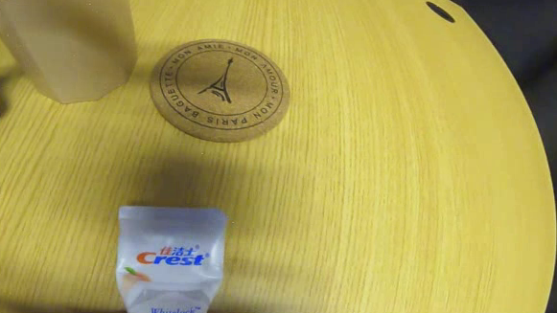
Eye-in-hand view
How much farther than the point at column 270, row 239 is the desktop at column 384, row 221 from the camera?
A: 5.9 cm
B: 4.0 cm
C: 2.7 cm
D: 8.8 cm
C: 2.7 cm
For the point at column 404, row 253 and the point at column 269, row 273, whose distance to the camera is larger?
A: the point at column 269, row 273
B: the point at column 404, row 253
B: the point at column 404, row 253
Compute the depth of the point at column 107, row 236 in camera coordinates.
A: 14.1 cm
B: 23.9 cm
A: 14.1 cm
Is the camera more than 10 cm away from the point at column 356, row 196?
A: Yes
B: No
A: Yes
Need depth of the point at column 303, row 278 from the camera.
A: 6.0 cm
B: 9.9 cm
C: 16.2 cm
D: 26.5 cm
C: 16.2 cm
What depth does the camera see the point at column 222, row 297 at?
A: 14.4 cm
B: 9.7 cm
A: 14.4 cm
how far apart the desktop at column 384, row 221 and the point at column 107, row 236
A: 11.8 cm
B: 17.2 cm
B: 17.2 cm
